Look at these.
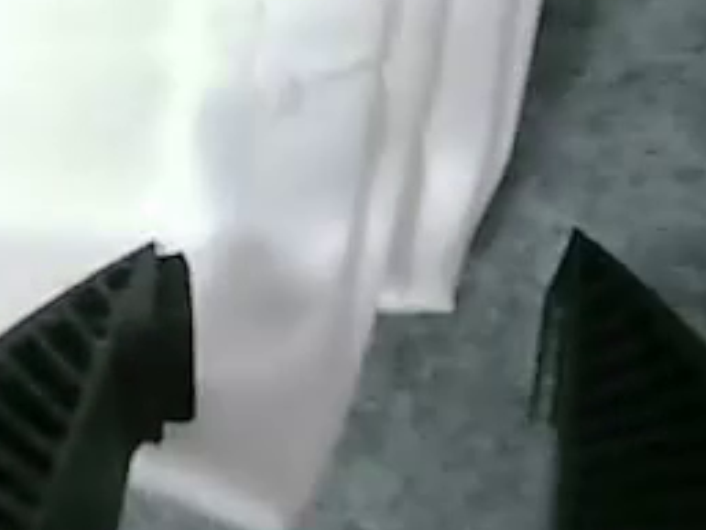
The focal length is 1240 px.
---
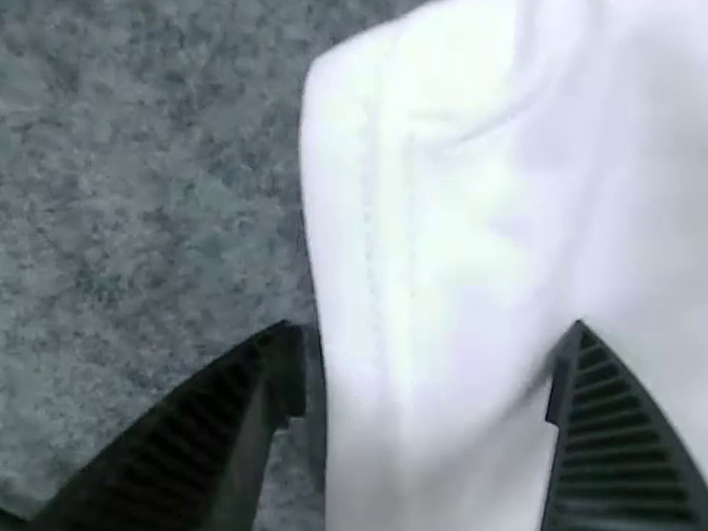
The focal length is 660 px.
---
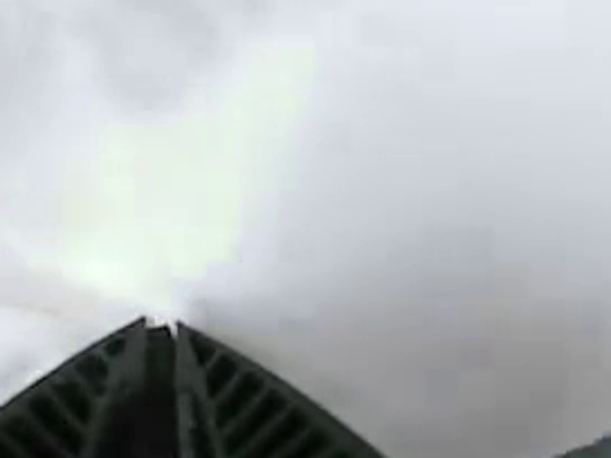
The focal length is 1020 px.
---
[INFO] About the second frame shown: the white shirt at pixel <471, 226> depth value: 11.0 cm
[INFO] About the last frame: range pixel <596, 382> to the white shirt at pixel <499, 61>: 5.3 cm
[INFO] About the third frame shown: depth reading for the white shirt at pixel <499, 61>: 13.0 cm
